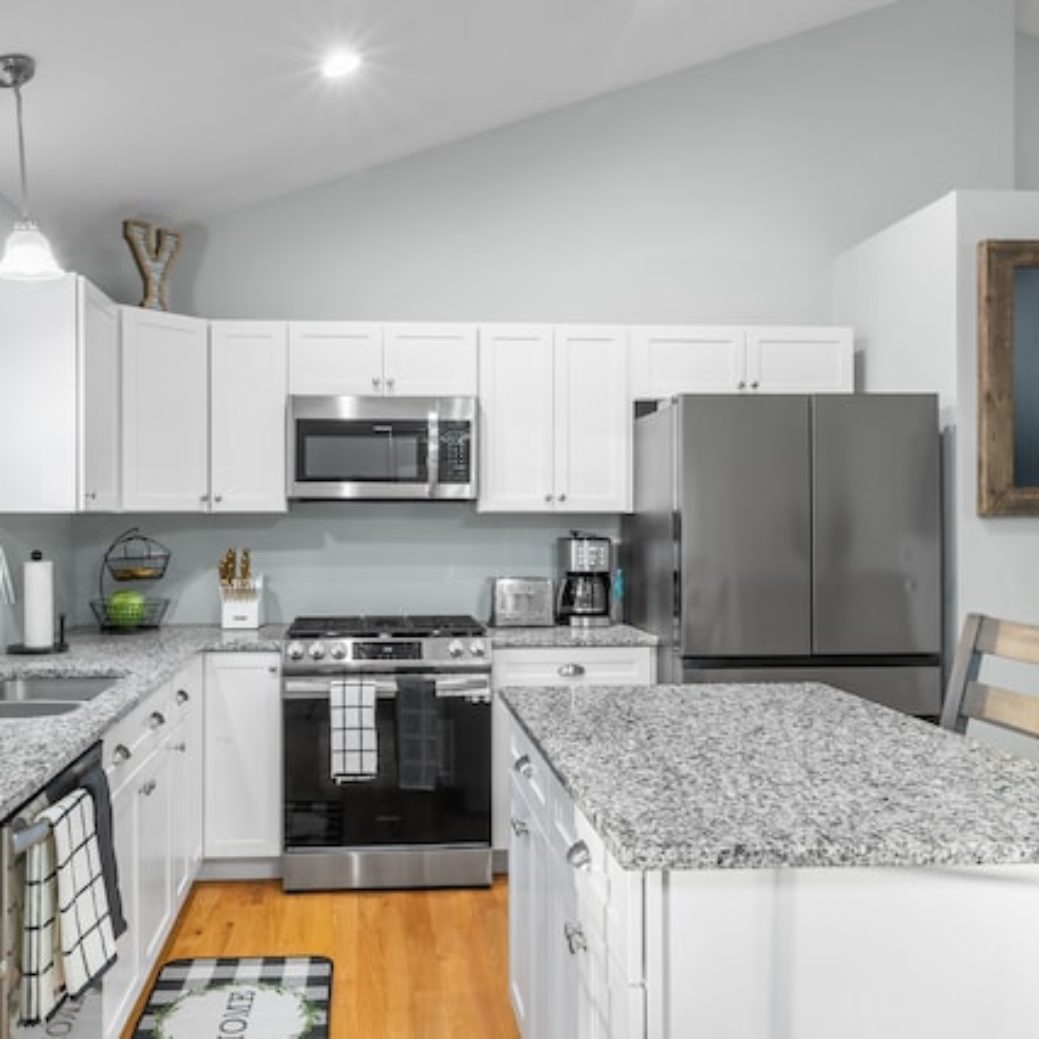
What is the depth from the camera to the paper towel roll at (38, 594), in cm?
311.1
